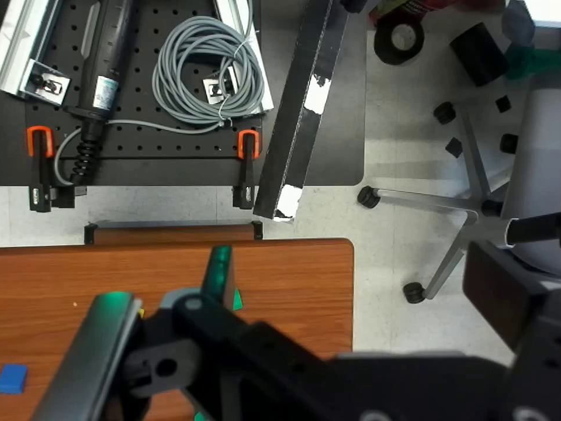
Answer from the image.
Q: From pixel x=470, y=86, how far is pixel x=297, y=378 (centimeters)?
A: 159.0
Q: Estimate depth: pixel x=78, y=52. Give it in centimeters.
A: 54.6
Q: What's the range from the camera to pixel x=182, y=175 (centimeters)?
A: 59.6
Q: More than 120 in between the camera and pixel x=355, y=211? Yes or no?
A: No.
